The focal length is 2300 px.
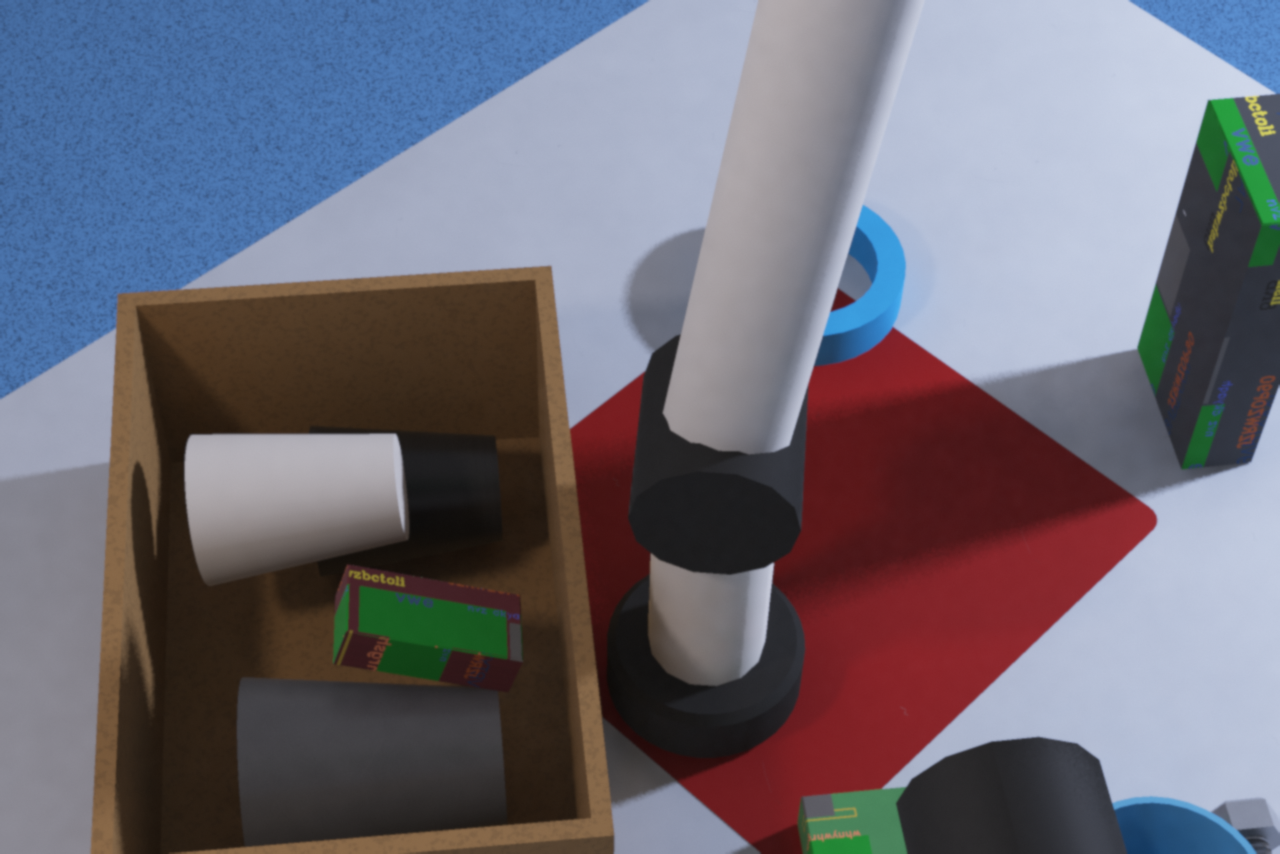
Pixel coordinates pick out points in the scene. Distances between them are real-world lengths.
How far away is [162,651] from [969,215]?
501 mm

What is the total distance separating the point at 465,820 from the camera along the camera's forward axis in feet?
3.179

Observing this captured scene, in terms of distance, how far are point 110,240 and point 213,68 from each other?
258 mm

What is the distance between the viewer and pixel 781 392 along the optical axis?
87.5 centimetres

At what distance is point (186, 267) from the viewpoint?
2.233 meters

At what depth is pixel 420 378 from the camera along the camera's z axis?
1.116 m

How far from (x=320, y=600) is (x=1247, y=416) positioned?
0.460 metres

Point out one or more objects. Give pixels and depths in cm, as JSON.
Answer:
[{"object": "cup", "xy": [291, 499], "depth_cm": 99.5}]

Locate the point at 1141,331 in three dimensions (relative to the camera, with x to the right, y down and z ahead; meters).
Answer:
(0.261, -0.050, 1.198)

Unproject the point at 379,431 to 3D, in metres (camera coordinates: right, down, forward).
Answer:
(-0.122, 0.002, 1.082)

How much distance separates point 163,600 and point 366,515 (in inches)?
5.43

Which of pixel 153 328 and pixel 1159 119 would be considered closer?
pixel 153 328

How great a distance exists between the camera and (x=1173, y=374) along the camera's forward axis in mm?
1155

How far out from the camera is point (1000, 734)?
3.478 ft

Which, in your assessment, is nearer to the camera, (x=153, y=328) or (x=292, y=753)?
(x=292, y=753)

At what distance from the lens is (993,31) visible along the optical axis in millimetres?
1363

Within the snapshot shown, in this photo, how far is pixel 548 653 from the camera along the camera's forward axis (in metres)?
1.079

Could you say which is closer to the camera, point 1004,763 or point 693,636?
point 1004,763
